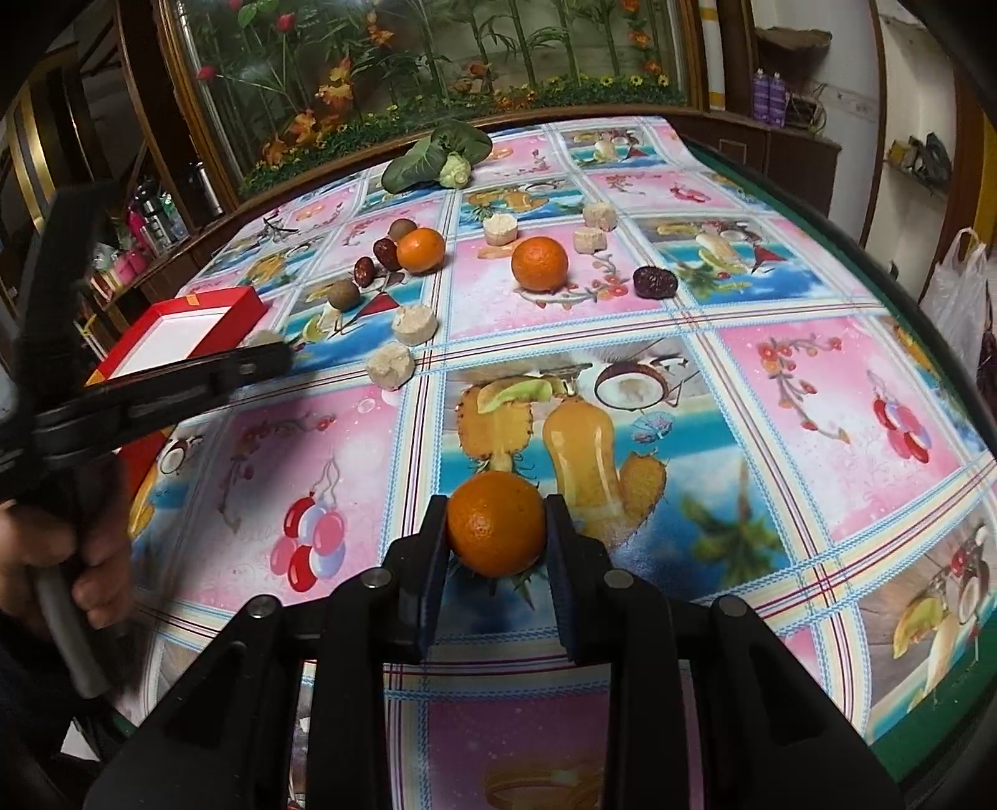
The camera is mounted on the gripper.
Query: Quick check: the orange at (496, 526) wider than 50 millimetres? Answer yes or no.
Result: No.
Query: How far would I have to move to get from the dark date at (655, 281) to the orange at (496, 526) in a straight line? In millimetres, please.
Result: 159 millimetres.
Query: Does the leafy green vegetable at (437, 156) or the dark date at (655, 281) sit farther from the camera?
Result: The leafy green vegetable.
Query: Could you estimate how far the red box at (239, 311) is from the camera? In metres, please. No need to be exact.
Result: 0.25 metres.
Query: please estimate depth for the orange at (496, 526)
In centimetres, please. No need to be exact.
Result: 10 centimetres.
